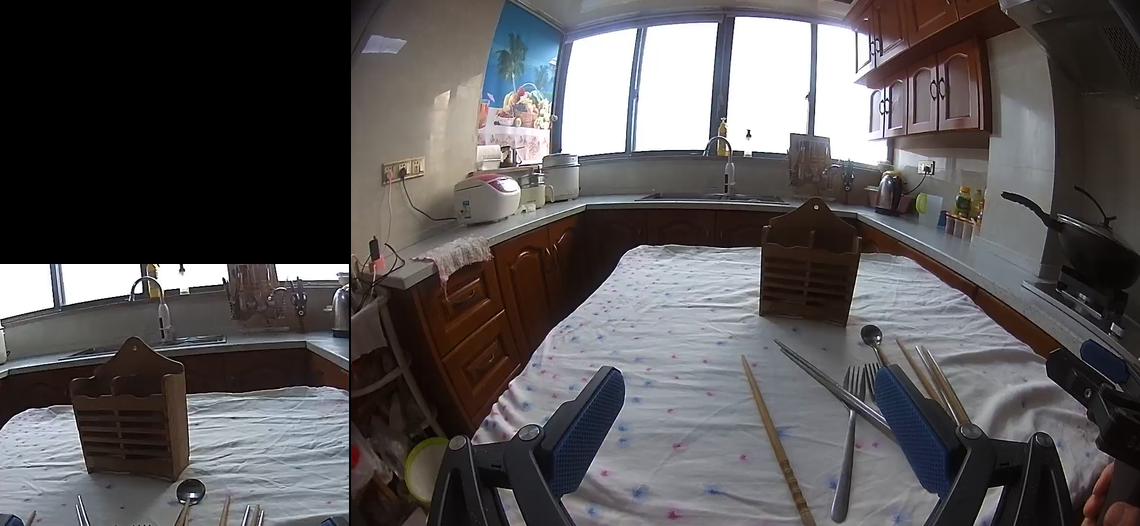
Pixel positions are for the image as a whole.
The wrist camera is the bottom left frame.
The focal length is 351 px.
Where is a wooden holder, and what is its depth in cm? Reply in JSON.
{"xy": [131, 432], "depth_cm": 45.7}
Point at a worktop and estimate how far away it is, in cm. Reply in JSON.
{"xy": [333, 468], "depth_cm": 42.0}
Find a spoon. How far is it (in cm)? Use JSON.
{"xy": [190, 493], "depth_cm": 40.0}
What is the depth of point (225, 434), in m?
0.590
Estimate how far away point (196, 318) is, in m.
1.998
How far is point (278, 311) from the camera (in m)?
1.715
